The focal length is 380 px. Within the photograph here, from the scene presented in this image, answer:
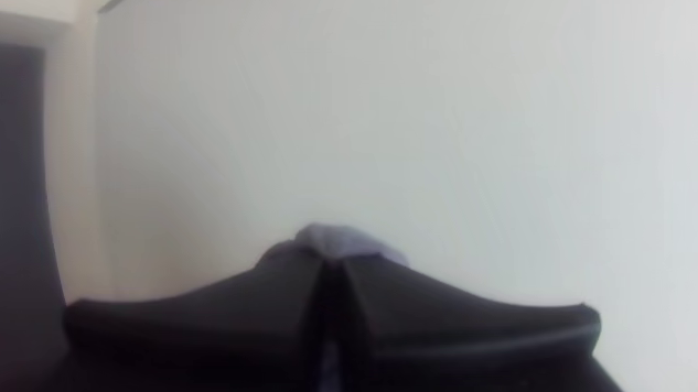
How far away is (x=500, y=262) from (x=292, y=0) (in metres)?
0.58

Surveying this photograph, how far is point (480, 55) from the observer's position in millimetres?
507

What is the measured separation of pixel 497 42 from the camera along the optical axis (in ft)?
1.62

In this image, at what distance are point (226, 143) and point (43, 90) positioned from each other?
1.26 meters

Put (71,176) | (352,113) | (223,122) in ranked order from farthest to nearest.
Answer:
(71,176) → (223,122) → (352,113)

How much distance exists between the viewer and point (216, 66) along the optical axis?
723 millimetres

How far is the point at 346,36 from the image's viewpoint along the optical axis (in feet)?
1.95

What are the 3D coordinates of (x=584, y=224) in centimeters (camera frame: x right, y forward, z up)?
(34.3, 47.6, -5.0)

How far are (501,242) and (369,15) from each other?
416 millimetres

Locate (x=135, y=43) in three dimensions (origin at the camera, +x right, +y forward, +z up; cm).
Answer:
(-58.6, 85.3, 40.4)

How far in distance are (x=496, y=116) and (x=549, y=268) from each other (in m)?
0.24

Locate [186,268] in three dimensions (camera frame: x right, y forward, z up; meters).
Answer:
(-0.378, 0.827, -0.178)

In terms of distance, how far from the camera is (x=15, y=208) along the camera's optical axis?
3.735 feet

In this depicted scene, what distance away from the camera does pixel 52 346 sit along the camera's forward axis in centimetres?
120.8

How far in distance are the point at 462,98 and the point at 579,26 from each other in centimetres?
21.6

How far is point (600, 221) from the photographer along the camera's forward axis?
0.47 metres

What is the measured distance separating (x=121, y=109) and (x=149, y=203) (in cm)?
28.7

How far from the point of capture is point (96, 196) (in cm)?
101.1

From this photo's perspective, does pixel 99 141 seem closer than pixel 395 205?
No

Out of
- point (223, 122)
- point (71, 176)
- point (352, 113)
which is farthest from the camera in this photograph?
point (71, 176)

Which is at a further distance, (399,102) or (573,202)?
(399,102)

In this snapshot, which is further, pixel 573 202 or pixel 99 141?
pixel 99 141

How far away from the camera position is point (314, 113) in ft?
2.09
